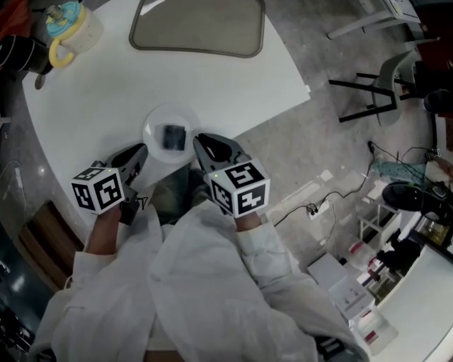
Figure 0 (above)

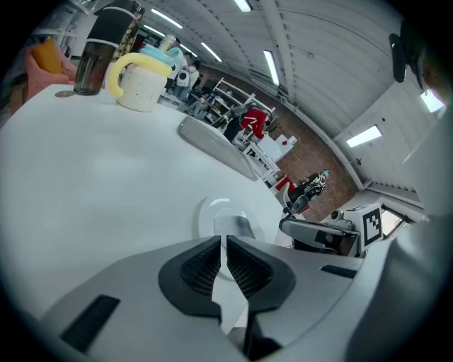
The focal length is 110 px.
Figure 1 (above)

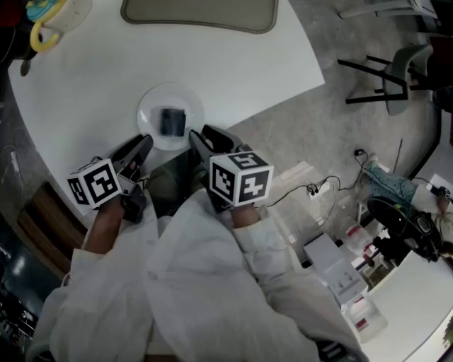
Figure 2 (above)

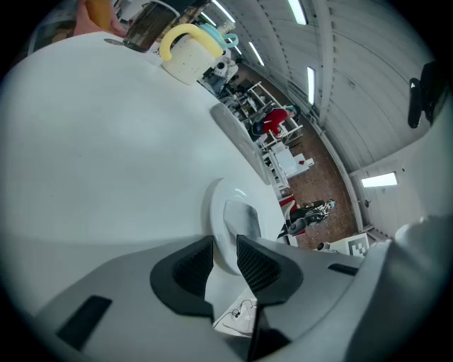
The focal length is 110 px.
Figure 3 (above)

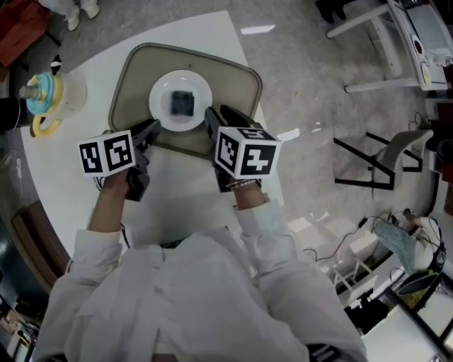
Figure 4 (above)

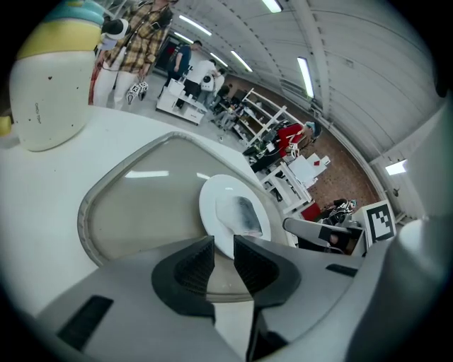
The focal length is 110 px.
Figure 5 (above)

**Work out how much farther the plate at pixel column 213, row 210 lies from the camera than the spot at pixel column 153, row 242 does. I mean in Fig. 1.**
~3.4 inches

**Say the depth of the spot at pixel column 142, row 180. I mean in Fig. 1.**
~5.1 inches

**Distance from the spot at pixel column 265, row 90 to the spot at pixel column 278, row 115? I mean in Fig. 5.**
~58.7 inches

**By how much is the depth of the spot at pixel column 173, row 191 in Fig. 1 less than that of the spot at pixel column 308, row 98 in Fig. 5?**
85.6 inches

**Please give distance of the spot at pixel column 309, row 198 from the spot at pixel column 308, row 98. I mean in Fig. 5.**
~136.0 inches

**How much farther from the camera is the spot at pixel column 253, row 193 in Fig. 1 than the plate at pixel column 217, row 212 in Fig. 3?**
8.7 inches

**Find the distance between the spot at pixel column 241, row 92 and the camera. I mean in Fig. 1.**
~143.6 inches

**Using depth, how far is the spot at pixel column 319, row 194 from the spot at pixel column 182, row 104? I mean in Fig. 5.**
~177.5 inches

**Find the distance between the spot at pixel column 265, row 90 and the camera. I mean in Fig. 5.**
~133.0 inches

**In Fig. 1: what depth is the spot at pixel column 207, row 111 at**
~159.2 inches

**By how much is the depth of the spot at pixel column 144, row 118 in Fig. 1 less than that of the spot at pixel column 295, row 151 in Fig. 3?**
122.6 inches

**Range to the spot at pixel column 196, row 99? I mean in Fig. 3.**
~9.5 inches

